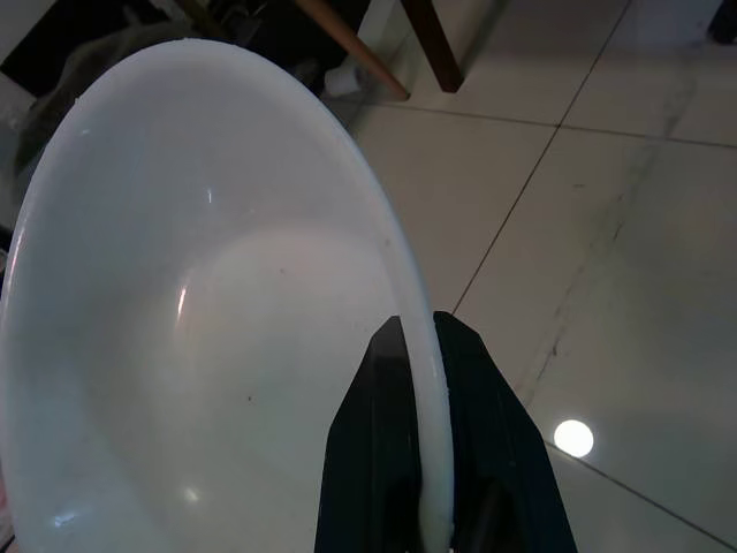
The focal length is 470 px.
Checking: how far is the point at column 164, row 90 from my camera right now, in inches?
3.9 inches
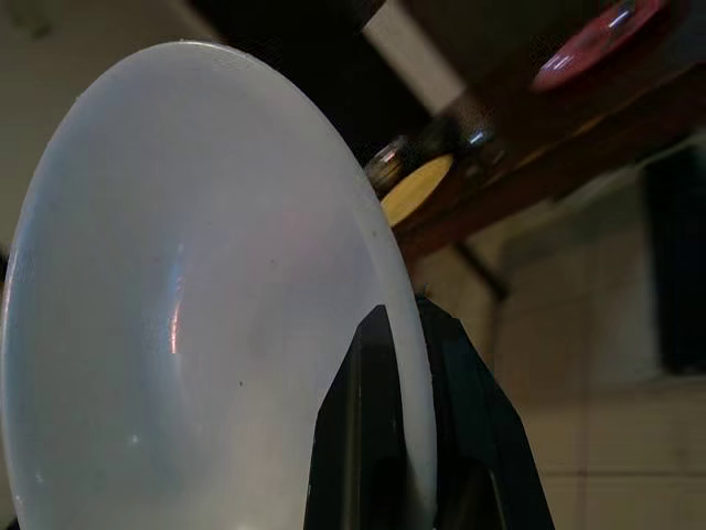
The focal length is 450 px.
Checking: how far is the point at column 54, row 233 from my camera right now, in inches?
5.5 inches
